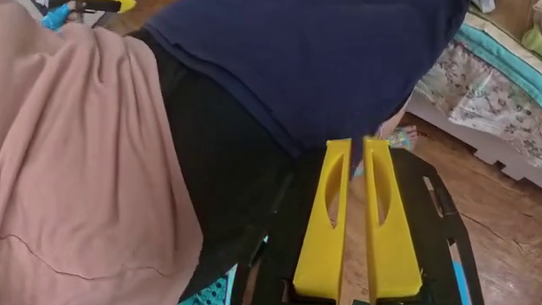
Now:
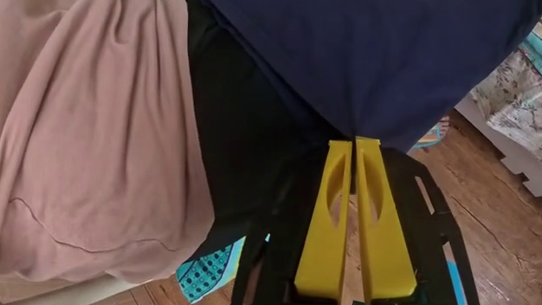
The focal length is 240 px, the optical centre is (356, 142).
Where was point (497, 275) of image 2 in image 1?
[501, 265]
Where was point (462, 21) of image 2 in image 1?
[399, 28]
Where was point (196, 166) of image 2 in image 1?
[180, 190]
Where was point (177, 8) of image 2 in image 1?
[146, 56]
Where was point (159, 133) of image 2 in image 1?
[144, 162]
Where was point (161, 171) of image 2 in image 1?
[149, 197]
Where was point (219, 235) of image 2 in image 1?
[211, 259]
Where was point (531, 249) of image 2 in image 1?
[527, 230]
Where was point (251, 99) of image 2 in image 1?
[222, 124]
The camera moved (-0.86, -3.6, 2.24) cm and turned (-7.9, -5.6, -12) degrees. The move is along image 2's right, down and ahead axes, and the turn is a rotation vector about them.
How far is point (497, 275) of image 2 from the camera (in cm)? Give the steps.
In image 1: (501, 265)
Lens distortion: too large to triangulate
Depth by eye ≈ 76.7 cm
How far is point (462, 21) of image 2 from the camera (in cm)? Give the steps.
In image 1: (399, 28)
Lens distortion: too large to triangulate
Depth by eye ≈ 31.5 cm
